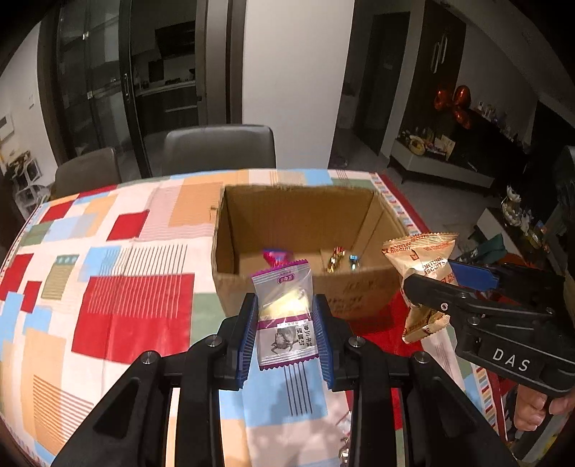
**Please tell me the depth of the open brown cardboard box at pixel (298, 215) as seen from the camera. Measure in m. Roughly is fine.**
The open brown cardboard box at pixel (298, 215) sits about 0.34 m away.

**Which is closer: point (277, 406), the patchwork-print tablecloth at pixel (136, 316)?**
That's point (277, 406).

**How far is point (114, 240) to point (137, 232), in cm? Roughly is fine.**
~6 cm

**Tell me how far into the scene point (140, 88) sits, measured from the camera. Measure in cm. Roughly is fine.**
The depth is 224 cm.

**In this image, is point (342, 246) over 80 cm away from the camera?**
No

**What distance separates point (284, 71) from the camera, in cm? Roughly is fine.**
The camera is 97 cm from point (284, 71).

